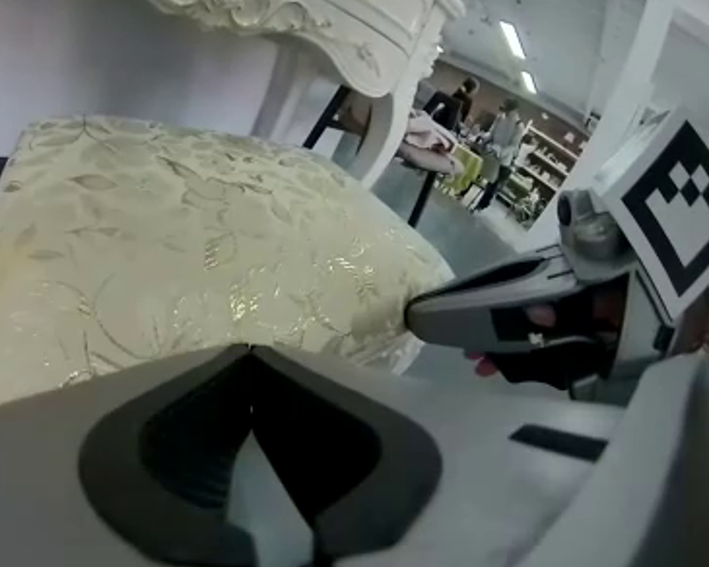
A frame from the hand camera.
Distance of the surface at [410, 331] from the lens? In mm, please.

Somewhere near 207 millimeters.

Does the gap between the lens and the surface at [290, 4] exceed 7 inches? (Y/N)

Y

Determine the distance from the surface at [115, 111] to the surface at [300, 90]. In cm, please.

I'd say 52.6 centimeters.

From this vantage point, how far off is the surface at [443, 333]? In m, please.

Its depth is about 0.187 meters.

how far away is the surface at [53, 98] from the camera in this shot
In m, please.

Approximately 0.323 meters.

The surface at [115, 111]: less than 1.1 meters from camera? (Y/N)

Y

